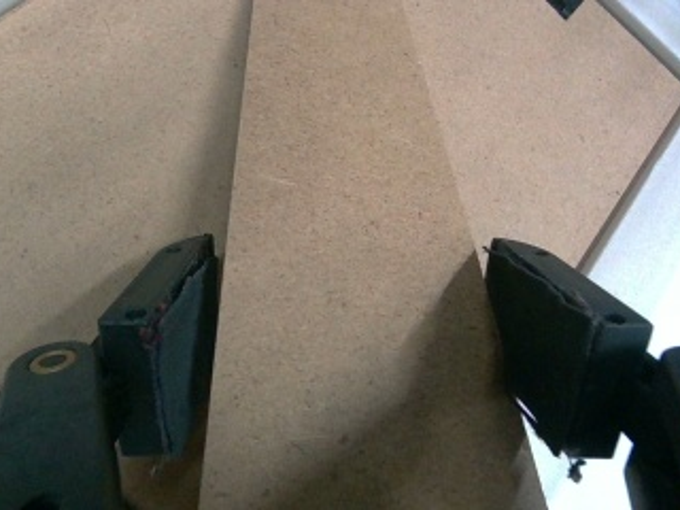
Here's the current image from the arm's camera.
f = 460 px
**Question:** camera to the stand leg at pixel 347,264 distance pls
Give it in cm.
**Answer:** about 9.9 centimeters

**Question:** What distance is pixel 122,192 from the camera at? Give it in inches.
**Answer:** about 4.9 inches

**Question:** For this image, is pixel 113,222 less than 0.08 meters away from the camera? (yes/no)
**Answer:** no

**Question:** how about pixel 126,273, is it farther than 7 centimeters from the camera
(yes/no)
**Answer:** yes

